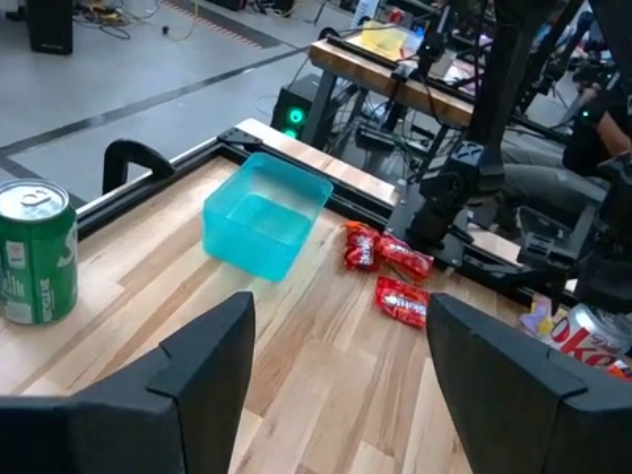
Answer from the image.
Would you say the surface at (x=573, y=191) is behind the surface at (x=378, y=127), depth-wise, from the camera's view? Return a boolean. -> False
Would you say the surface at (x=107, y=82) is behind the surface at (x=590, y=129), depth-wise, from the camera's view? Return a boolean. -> True
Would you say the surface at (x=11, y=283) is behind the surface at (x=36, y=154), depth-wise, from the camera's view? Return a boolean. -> False
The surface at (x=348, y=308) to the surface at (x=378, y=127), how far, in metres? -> 2.51 metres
